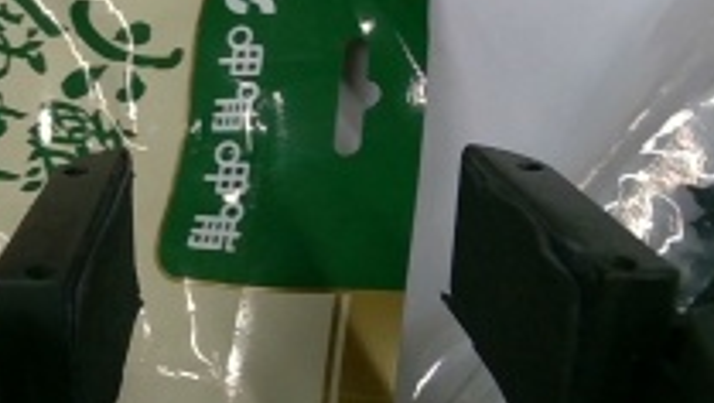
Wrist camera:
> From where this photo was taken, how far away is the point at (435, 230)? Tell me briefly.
Roughly 15 centimetres.
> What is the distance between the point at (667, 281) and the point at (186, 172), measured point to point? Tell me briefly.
The distance is about 9 centimetres.
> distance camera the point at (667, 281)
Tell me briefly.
Its depth is about 7 centimetres.
